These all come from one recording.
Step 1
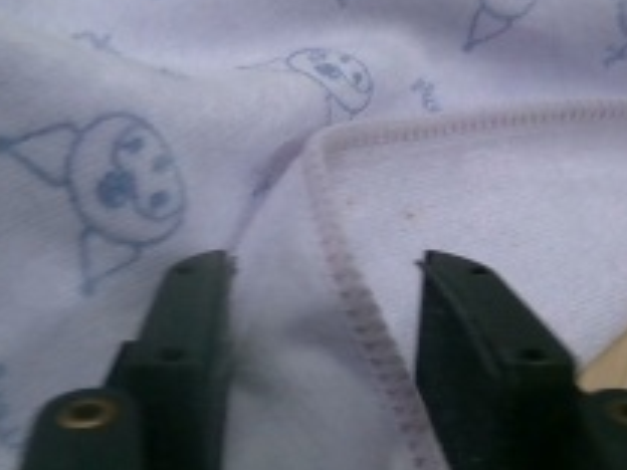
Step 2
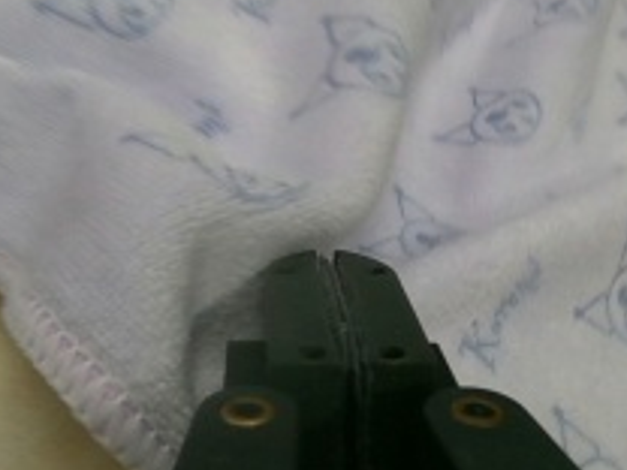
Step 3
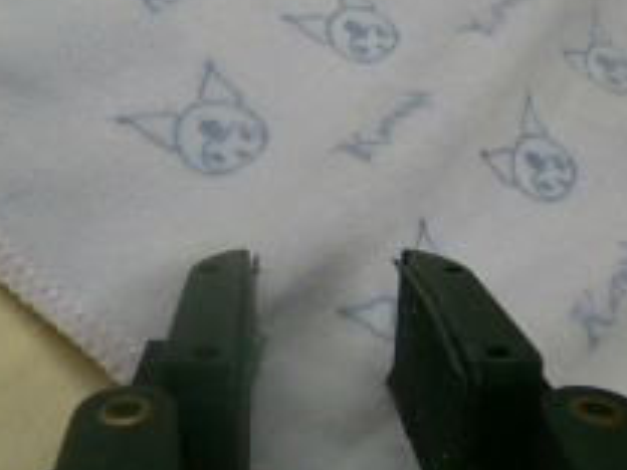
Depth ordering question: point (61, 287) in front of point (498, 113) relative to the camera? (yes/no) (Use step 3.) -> Yes.
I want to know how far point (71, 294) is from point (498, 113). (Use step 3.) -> 12.5 cm.
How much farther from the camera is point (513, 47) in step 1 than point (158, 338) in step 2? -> 10.1 cm.
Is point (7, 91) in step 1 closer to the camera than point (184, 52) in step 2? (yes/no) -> Yes.
